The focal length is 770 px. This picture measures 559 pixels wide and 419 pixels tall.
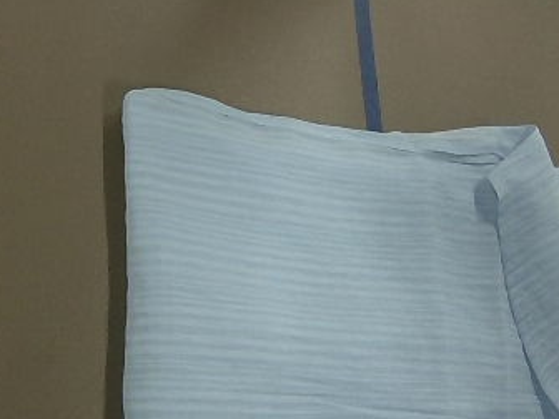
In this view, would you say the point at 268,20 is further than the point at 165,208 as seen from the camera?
Yes

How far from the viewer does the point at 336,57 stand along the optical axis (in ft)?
1.413

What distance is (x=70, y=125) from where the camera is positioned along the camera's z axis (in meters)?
0.349

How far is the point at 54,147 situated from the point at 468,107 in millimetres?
245

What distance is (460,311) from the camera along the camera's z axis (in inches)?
16.28

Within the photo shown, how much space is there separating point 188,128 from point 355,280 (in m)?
0.111

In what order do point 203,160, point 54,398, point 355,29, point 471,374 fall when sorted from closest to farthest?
point 54,398
point 203,160
point 471,374
point 355,29

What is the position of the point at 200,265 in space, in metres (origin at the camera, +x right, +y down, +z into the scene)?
(-0.037, 0.026, 0.356)

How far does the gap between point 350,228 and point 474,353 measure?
0.298 ft

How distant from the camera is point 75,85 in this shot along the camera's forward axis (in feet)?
1.169

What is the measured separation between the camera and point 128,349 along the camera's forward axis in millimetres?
328

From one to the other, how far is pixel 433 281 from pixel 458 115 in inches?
4.15

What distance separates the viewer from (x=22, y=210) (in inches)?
12.90

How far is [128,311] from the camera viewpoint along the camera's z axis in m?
0.332

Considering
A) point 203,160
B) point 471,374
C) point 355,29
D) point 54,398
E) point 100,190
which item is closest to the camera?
point 54,398

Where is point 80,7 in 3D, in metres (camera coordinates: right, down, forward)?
(-0.097, -0.099, 0.370)

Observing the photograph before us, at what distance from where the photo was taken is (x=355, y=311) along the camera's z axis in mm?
384

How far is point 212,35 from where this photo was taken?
1.309ft

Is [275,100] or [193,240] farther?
[275,100]

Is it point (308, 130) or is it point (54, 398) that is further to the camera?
point (308, 130)

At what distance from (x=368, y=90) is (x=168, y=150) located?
0.129 m

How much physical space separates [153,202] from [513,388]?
210 mm

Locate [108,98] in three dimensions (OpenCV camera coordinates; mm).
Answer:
(-81, -53, 362)
